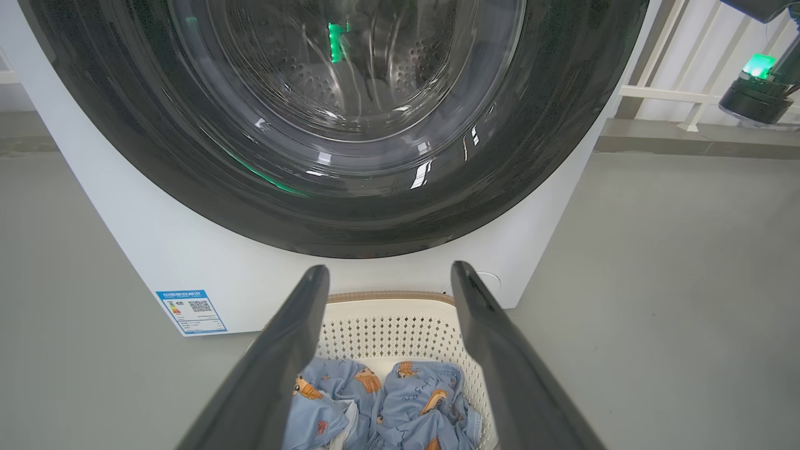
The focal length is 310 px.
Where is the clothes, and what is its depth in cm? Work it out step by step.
Location: (400, 400)
Edge pixels: (379, 405), (470, 405)
Apparent size = 470 - 379 = 91 px
Physical size ≈ 11.5 cm
Distance = focal length * physical size / apparent size = 310 * 11.5 / 91 = 39.2 cm
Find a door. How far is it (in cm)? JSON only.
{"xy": [350, 206], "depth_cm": 33.4}
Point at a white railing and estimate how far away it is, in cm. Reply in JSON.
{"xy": [687, 62], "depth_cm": 108.9}
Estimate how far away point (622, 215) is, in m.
0.84
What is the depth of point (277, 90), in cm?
31.0
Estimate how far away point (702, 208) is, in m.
0.90
